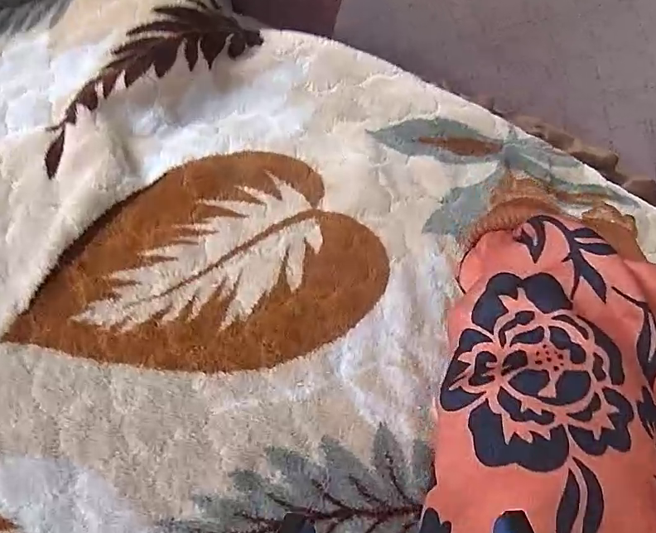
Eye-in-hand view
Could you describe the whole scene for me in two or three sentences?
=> A soft, plush blanket with a leaf pattern in brown, cream and grey-green covers most of the view. On its right side is an orange fabric item with dark navy flowers and a gathered edge. A plain greyish-mauve surface shows beyond the blanket at the upper right.
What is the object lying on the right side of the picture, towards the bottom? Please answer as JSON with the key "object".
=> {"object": "orange fabric item with a dark blue floral print"}
what is distance between the leaf-print blanket at (81, 424) and the point at (571, 398)
=> They're about 0.192 metres apart.
How far does the camera sit from the leaf-print blanket at (81, 424)?
=> 0.192 metres from the camera.
For this image, determine the depth of the point at (571, 398).
=> It's about 0.161 metres away.
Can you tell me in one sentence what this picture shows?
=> A cream blanket printed with brown and grey-green leaves is spread out, with a coral-orange cloth item bearing a dark blue flower print lying on it at the right.
